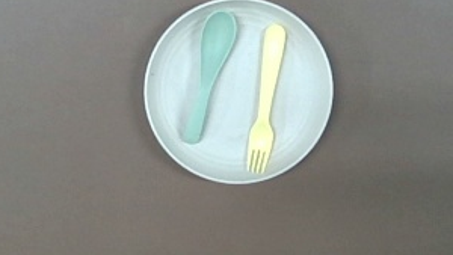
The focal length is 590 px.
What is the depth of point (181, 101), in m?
0.641
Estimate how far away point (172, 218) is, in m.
0.658
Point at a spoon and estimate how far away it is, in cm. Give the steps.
Location: (221, 24)
Opposite edges: (199, 138), (223, 12)
Size in pixels = sqrt((223 - 199)**2 + (138 - 12)**2) = 128 px
True size ~ 13.8 cm
Depth = focal length * true size / size in pixels = 590 * 13.8 / 128 = 63.6 cm
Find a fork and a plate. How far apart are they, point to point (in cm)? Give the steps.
Fork: pixel (274, 36), depth ~ 62.2 cm
Plate: pixel (304, 89), depth ~ 63.3 cm
Offset across the image ~ 6.6 cm
Depth offset = 63.3 - 62.2 = 1.1 cm
Distance = sqrt(offset across the image**2 + depth offset**2) = sqrt(6.6**2 + 1.1**2) = 6.7 cm
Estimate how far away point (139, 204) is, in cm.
65.7
